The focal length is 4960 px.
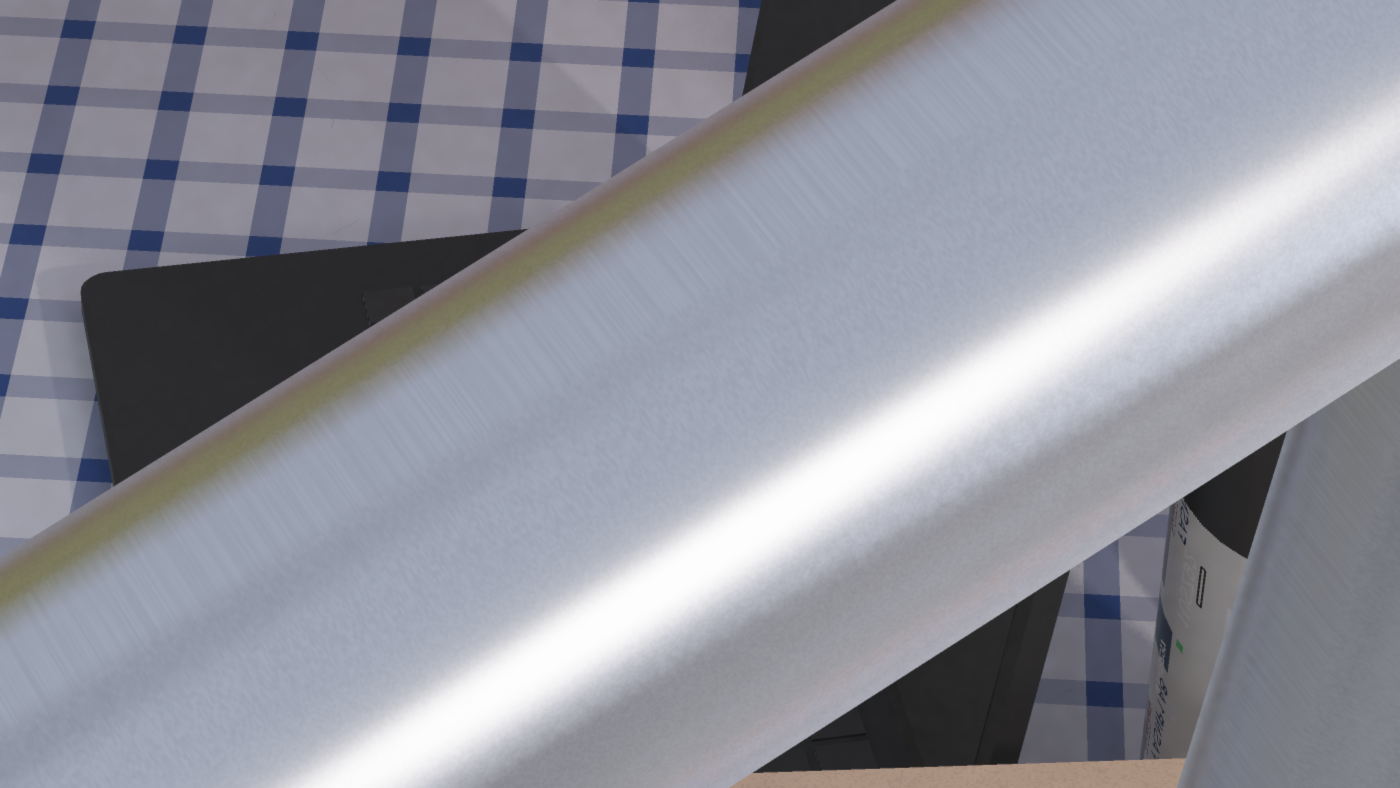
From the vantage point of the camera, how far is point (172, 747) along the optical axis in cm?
56.6

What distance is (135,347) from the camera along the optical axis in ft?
5.07

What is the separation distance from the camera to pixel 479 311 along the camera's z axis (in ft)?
1.93

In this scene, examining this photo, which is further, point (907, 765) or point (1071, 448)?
point (907, 765)

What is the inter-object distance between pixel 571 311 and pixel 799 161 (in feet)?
0.11

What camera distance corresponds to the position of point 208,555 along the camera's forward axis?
1.886ft

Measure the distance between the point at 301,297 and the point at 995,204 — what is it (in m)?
1.00

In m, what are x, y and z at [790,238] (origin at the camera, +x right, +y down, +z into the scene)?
(0.011, -0.018, 0.579)

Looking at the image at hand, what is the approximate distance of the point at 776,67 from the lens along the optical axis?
1.54 m

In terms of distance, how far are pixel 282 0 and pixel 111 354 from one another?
0.21 m

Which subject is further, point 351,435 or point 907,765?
point 907,765

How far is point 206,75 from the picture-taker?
66.09 inches

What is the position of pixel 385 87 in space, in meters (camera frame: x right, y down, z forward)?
(-0.106, -0.104, 1.676)

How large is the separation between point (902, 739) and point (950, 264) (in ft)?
2.79

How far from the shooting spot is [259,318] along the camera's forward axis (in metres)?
1.56

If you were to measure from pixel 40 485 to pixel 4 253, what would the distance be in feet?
0.38

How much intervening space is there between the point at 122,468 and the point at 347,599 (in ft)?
3.09

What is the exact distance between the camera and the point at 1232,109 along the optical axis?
1.906 ft

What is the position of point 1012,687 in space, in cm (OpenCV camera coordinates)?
(8.4, 7.9, 132.8)

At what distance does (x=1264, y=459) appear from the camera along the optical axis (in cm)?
124.5

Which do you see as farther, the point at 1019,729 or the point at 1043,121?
the point at 1019,729
